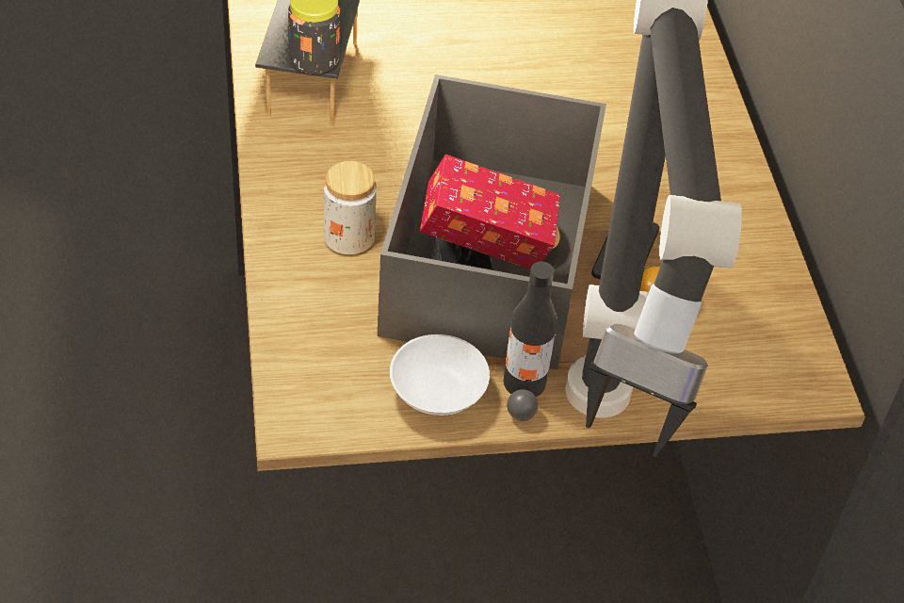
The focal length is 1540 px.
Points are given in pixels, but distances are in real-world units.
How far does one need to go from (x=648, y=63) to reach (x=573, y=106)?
1.653 ft

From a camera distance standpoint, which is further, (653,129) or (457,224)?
(457,224)

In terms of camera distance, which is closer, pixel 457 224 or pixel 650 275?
pixel 457 224

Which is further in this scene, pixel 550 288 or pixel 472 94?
pixel 472 94

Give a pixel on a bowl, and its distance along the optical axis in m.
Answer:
(439,374), 2.141 m

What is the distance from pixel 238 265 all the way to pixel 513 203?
4.621ft

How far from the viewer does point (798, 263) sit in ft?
7.664

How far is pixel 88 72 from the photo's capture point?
3835 mm

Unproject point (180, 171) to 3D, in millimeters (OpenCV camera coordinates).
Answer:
(-638, -306, 3626)

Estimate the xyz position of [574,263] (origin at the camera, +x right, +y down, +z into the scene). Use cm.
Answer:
(16.5, -5.1, 207.3)

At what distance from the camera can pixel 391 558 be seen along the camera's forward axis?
296.6 centimetres

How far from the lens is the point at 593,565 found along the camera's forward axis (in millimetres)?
2984

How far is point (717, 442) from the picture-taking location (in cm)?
291.8

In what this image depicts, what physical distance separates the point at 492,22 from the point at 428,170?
0.408 m

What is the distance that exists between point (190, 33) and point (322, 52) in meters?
1.729

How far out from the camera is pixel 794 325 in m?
2.252

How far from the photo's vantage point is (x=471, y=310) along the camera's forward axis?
6.924 feet

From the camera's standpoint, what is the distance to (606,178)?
243.2 cm

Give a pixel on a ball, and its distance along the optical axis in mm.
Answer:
[522, 405], 2075 mm
